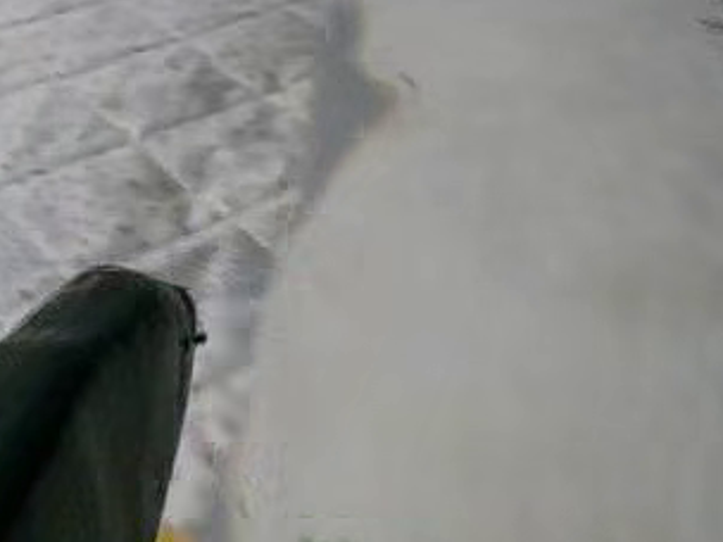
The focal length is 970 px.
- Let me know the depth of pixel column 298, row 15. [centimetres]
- around 74.5 centimetres
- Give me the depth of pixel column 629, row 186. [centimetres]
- around 29.1 centimetres
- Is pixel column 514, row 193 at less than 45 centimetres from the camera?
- yep
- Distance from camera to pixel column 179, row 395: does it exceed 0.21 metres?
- nope
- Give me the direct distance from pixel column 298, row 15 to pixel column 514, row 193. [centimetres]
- around 48.1 centimetres
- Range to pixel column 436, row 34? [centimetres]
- around 41.4 centimetres
